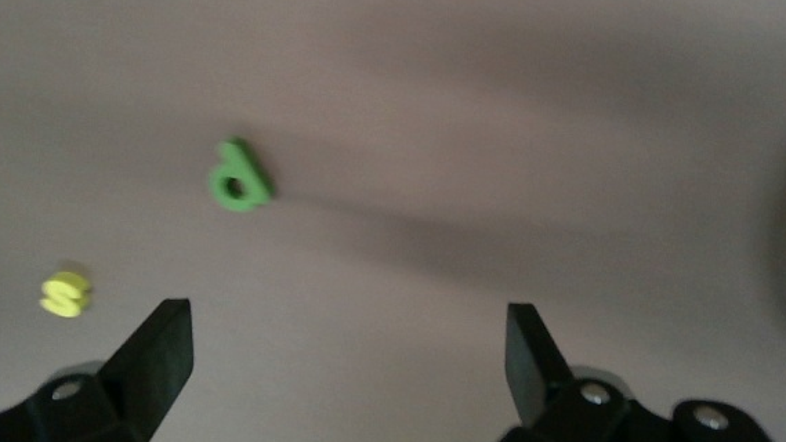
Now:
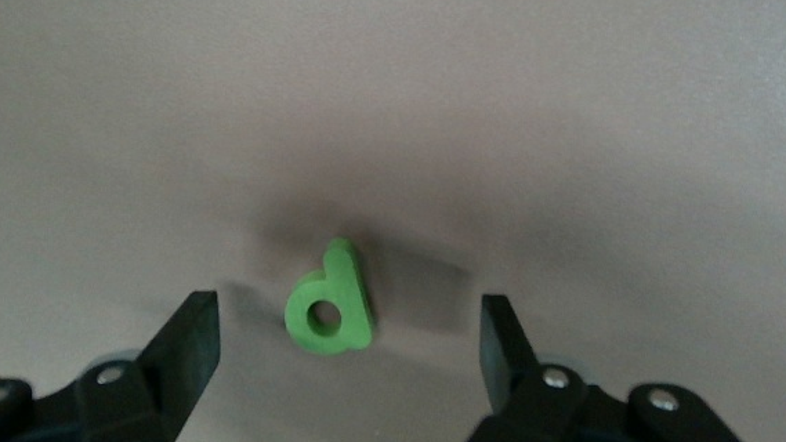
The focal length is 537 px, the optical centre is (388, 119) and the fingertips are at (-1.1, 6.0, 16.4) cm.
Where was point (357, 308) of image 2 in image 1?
[257, 181]
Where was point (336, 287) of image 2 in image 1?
[238, 169]
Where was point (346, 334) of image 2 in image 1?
[254, 197]
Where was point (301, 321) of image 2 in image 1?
[222, 193]
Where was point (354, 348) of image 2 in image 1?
[264, 204]
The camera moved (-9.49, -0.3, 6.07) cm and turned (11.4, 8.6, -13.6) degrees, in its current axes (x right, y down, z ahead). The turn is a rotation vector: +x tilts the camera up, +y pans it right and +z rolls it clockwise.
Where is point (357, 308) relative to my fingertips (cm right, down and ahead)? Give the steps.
Match in image 1: (257, 181)
Lens distortion: small
Corrected for the turn = (257, 181) rotated by (-11.4, -8.6, 13.6) degrees = (135, 252)
Shift in x = 135 - 357 = -222 px
Pixels from centre = 135 - 388 = -253 px
Depth = (focal length * move right - pixels from centre * move ahead) / shift = (537 * (-9.49) - (-253) * 6.07) / (-222) = (-5096.13 - (-1535.71)) / (-222) = -3560.42 / (-222) = 16.0 cm
Right of the camera = (x - centre x) * depth / focal length = (357 - 388) * 16.0 / 537 = -0.9 cm
Down from the camera = (y - centre y) * depth / focal length = (308 - 119) * 16.0 / 537 = 5.6 cm
Offset = (right, down, depth) - fingertips = (-0.9, 5.6, 16.0) - (-1.1, 6.0, 16.4) = (0.2, -0.4, -0.4) cm
Between the fingers? yes
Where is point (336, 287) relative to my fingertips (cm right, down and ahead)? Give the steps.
Match in image 1: (238, 169)
Lens distortion: small
Corrected for the turn = (238, 169) rotated by (-11.4, -8.6, 13.6) degrees = (118, 235)
Shift in x = 118 - 336 = -218 px
Pixels from centre = 118 - 388 = -270 px
Depth = (focal length * move right - pixels from centre * move ahead) / shift = (537 * (-9.49) - (-270) * 6.07) / (-218) = (-5096.13 - (-1638.9)) / (-218) = -3457.23 / (-218) = 15.9 cm
Right of the camera = (x - centre x) * depth / focal length = (336 - 388) * 15.9 / 537 = -1.5 cm
Down from the camera = (y - centre y) * depth / focal length = (287 - 119) * 15.9 / 537 = 5.0 cm
Offset = (right, down, depth) - fingertips = (-1.5, 5.0, 15.9) - (-1.1, 6.0, 16.4) = (-0.4, -1.0, -0.5) cm
Between the fingers? maybe
